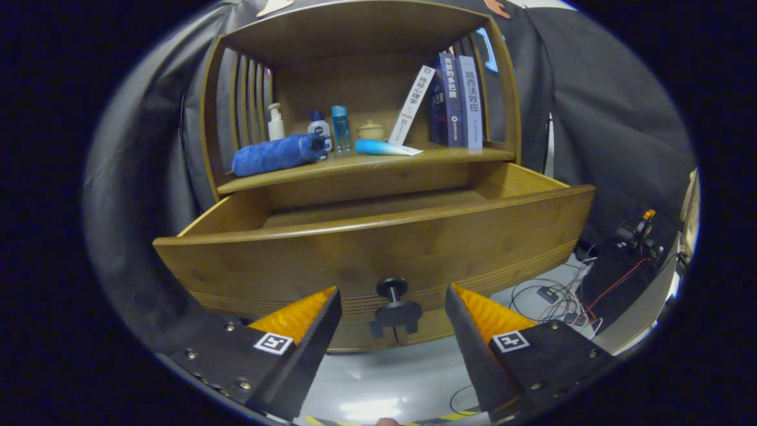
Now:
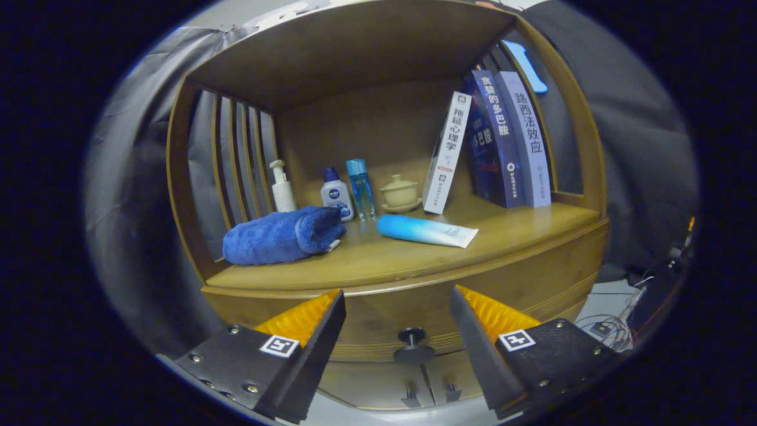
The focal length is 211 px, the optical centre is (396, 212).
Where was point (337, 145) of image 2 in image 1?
[325, 96]
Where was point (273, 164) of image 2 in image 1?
[272, 106]
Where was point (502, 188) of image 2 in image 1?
[447, 133]
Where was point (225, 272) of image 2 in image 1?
[232, 181]
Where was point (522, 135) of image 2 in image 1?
[465, 98]
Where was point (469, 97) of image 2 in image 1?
[433, 70]
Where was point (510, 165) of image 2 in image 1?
[454, 118]
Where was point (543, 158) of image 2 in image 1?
[479, 116]
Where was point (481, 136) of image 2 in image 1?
[437, 98]
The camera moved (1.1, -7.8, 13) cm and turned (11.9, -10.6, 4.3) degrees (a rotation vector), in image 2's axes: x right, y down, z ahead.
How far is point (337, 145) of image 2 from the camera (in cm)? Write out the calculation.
In image 1: (325, 96)
Lens distortion: too large to triangulate
Depth ≈ 48.4 cm
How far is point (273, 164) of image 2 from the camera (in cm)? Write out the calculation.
In image 1: (272, 106)
Lens distortion: too large to triangulate
Depth ≈ 39.0 cm
